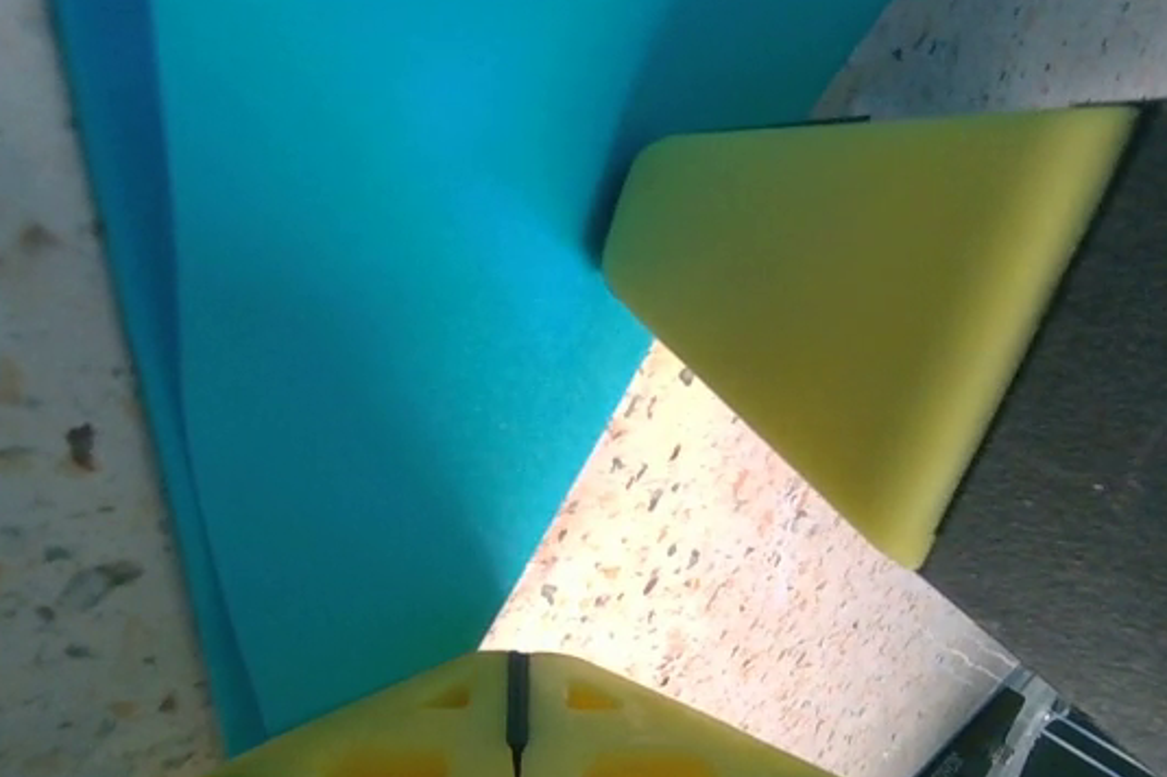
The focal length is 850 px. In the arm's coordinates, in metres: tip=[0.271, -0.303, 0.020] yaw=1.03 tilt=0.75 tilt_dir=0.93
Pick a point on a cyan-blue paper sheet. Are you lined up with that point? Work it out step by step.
Cyan-blue paper sheet: at (369, 86)
Spot straight below the gripper: (469, 652)
Gap right in the image ~ -0.007 m
Gap up in the image ~ 0.064 m
Image right, in the arm's axes = (cos(yaw), sin(yaw)) = (cos(1.03), sin(1.03)) = (0.515, 0.857)
Image up, in the arm's axes = (-sin(yaw), cos(yaw)) = (-0.857, 0.515)
Move = gap right * image right + gap up * image up = -0.007 * (0.515, 0.857) + 0.064 * (-0.857, 0.515) = (-0.058, 0.027) m
Goal = tip + move = (0.271, -0.303) + (-0.058, 0.027) = (0.213, -0.276) m
Distance to move = sqrt((-0.058)**2 + 0.027**2) = 0.064 m
Lined up (within 0.02 m)? 0.064 >= 0.02, so no
